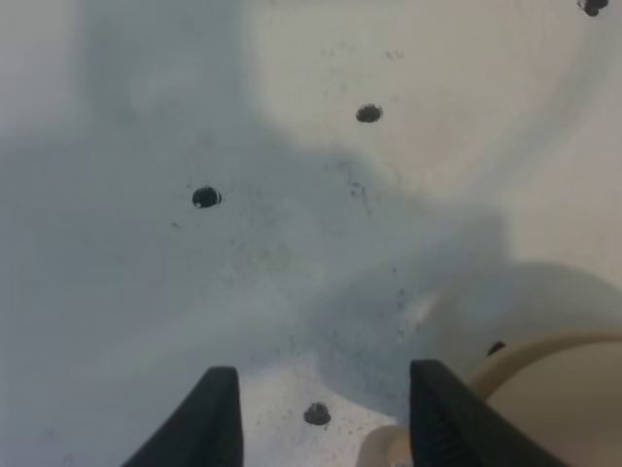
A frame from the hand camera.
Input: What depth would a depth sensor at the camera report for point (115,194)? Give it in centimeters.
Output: 19.0 centimeters
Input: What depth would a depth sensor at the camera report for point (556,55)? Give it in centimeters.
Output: 19.1 centimeters
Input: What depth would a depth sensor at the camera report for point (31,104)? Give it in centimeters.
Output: 19.1 centimeters
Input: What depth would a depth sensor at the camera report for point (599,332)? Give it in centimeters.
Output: 18.2 centimeters
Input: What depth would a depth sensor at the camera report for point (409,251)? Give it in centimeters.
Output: 18.8 centimeters
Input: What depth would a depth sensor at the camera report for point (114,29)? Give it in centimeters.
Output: 19.2 centimeters
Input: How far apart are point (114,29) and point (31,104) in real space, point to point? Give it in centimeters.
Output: 3.6 centimeters
